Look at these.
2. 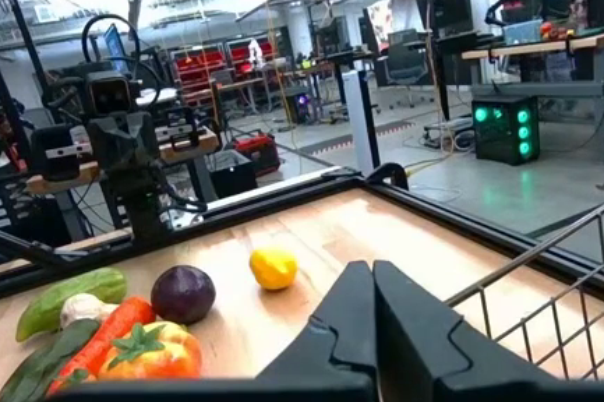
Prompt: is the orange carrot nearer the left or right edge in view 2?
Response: left

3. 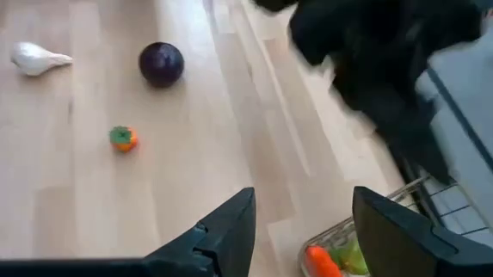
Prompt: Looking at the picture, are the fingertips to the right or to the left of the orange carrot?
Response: left

